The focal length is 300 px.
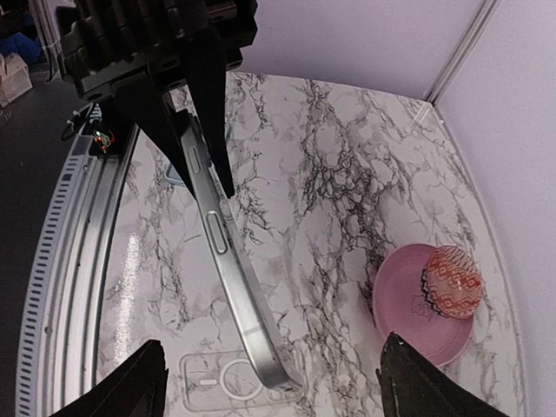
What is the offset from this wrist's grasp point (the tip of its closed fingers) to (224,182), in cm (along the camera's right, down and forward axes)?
(-2.5, -6.5, 6.3)

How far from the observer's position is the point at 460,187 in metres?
0.569

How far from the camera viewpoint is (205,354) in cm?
34.0

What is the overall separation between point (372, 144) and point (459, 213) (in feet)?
0.758

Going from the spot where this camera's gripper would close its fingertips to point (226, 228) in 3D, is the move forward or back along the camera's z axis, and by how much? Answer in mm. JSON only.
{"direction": "forward", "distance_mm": 19}

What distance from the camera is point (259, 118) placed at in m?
0.563

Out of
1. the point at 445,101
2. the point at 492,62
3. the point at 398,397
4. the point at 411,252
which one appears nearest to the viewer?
the point at 398,397

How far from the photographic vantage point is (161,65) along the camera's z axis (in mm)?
119

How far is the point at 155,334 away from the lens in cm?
34.1

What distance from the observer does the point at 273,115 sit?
57.3 cm

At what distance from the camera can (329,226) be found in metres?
0.465

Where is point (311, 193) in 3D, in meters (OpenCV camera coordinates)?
(0.067, -0.022, 0.492)

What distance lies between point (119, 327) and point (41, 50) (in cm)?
78.3

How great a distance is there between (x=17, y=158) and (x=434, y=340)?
2.636ft

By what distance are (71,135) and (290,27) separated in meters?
0.514

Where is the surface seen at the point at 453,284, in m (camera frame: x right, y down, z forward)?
(0.301, 0.129, 0.422)

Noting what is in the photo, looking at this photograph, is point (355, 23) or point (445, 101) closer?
point (355, 23)

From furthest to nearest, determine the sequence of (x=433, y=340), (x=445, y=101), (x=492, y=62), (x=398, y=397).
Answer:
(x=445, y=101), (x=492, y=62), (x=433, y=340), (x=398, y=397)

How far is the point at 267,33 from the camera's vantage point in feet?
1.967

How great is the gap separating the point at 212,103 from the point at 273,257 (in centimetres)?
31.6

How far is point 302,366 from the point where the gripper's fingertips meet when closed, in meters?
0.303

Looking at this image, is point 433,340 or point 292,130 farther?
point 292,130

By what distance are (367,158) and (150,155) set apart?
15.71 inches

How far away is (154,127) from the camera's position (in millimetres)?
130

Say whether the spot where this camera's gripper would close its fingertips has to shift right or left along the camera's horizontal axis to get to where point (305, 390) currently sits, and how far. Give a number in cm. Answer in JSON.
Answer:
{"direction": "right", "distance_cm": 4.3}

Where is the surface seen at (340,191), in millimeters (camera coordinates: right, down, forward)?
(120, -25, 503)

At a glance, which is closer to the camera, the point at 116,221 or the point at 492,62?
the point at 116,221
